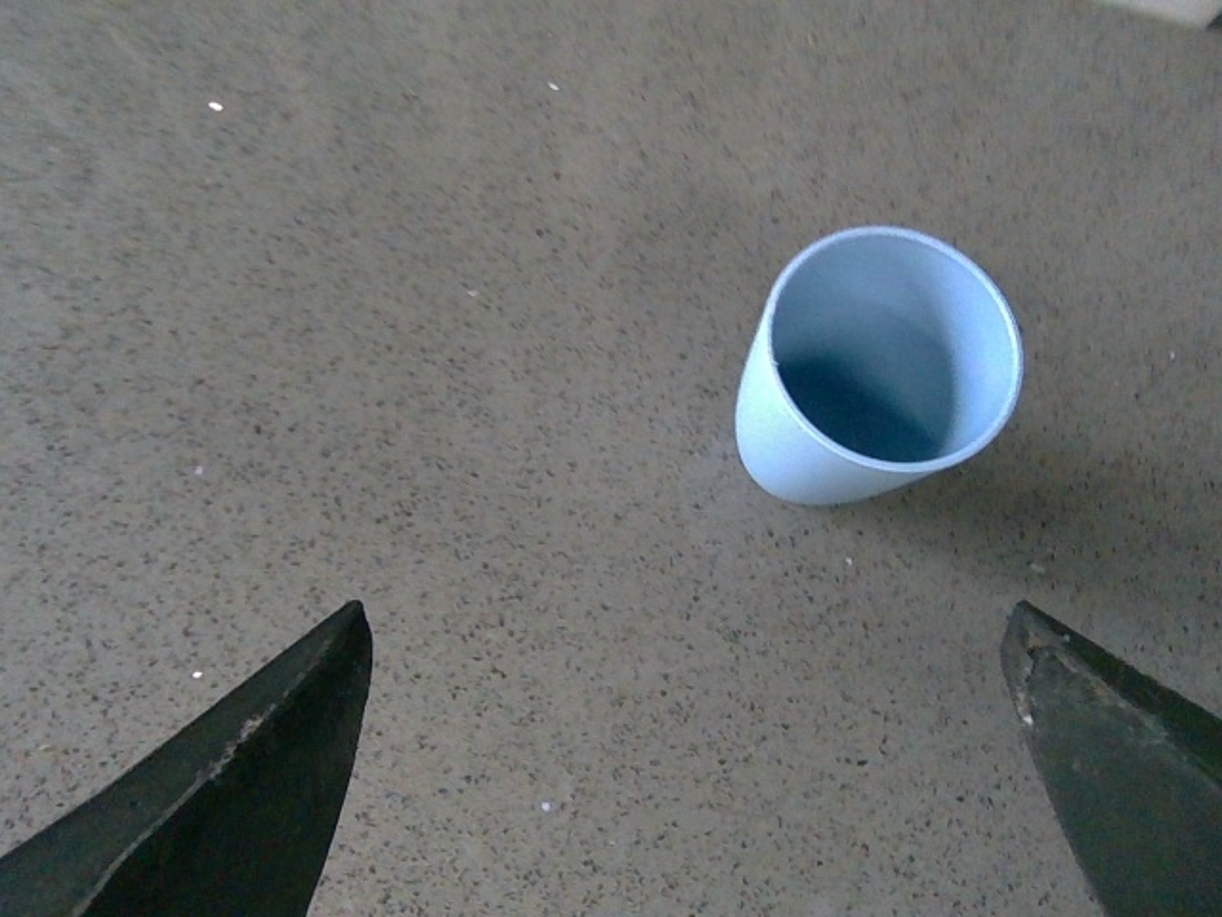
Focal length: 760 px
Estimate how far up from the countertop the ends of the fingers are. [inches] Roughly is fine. 8
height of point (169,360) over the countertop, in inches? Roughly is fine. 0
